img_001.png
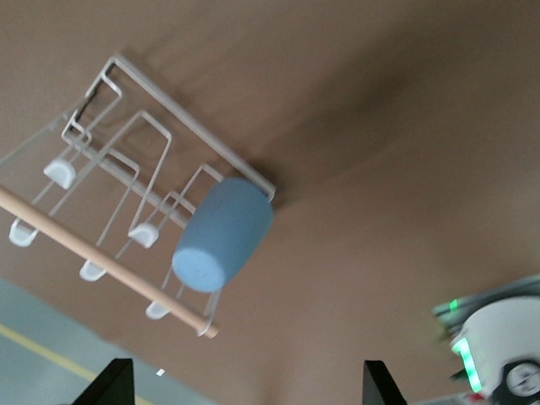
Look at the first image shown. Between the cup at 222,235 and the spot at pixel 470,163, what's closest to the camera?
The cup at 222,235.
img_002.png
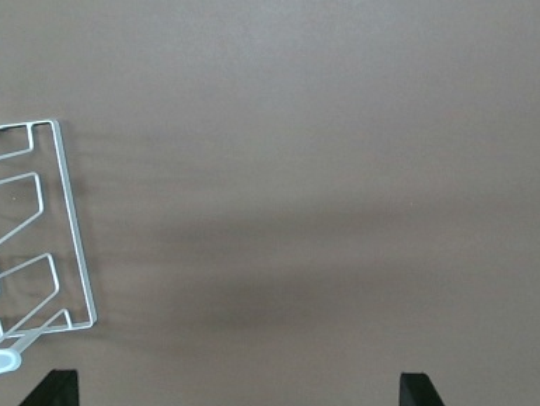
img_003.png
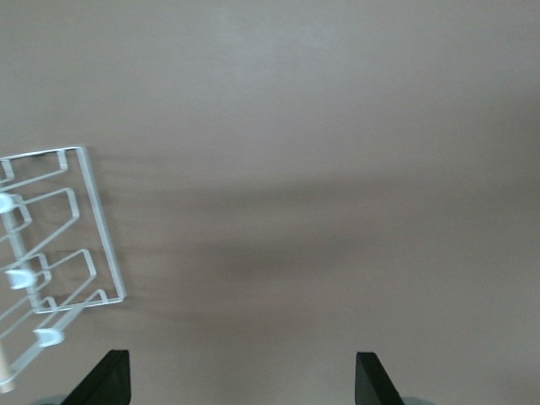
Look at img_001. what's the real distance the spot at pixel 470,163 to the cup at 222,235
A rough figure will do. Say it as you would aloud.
Twenty-seven centimetres.
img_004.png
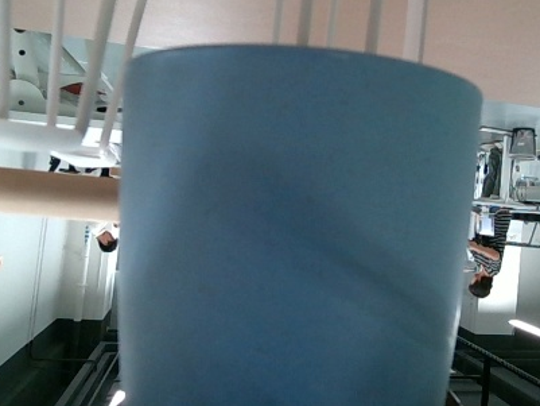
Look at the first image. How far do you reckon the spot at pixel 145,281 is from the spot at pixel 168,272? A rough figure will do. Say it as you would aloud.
Twenty-four centimetres.
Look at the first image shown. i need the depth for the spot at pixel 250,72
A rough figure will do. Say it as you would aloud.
Thirty-nine centimetres.
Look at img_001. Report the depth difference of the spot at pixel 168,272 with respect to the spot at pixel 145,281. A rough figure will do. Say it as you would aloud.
Twenty-four centimetres.
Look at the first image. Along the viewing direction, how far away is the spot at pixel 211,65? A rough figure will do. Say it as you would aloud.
Thirty-nine centimetres.
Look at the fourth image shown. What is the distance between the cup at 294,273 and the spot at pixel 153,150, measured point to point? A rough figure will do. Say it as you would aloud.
Three centimetres.
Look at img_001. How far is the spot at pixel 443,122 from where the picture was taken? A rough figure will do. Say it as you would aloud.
Thirty-nine centimetres.
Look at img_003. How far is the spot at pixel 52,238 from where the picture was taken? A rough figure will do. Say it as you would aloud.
Fifty-three centimetres.
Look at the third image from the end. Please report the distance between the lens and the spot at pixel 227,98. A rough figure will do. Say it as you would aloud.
Fifty-five centimetres.
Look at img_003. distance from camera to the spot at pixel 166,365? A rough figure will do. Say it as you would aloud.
Fifty-nine centimetres.
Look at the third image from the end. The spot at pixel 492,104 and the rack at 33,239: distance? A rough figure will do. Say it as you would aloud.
Fifty centimetres.
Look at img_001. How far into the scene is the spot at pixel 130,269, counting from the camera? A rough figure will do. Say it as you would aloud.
Thirty-five centimetres.
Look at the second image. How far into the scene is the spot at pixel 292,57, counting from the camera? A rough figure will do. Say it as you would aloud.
Fifty-four centimetres.
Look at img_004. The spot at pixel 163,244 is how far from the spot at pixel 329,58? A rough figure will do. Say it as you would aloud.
Four centimetres.
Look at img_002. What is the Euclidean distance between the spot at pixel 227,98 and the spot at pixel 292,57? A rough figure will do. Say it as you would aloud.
Eight centimetres.
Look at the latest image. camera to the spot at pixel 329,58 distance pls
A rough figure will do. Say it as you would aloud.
Eight centimetres.
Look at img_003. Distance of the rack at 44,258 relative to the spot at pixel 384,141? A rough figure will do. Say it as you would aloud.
Fifty centimetres.
